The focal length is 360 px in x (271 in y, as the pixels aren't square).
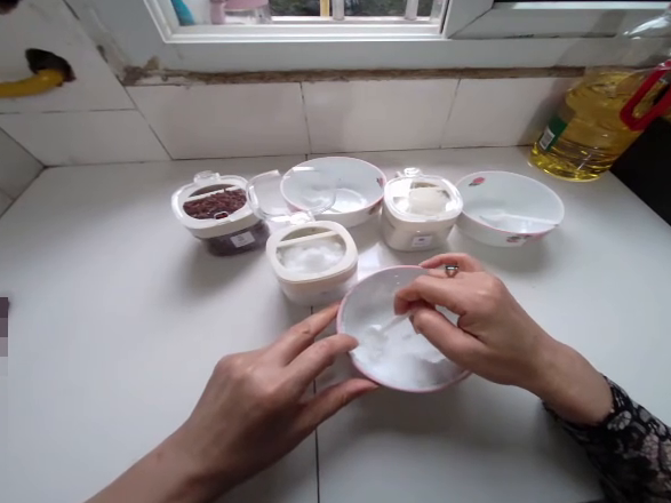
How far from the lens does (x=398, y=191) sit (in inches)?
13.77

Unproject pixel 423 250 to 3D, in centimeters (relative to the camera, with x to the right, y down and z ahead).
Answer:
(9.6, -0.1, 39.0)

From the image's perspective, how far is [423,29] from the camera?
371 millimetres

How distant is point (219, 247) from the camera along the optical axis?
392mm

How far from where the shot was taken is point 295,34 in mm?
374

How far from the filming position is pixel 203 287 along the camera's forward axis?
0.397 m

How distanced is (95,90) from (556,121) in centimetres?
57.4

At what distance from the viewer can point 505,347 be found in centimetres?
23.2

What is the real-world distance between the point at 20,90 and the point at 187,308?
0.357 metres

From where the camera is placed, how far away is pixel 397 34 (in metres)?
0.367

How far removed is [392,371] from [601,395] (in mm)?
138

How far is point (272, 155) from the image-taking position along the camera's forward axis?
0.514 meters

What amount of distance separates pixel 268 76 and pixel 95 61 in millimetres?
179

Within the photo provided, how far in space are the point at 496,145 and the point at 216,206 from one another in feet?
1.415

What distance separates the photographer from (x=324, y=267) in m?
0.318

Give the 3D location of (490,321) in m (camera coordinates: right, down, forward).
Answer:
(0.096, 0.056, 0.230)

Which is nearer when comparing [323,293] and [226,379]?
[226,379]

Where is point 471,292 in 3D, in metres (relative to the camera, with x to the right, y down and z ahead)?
(0.088, 0.034, 0.237)

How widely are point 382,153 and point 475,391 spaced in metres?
0.386
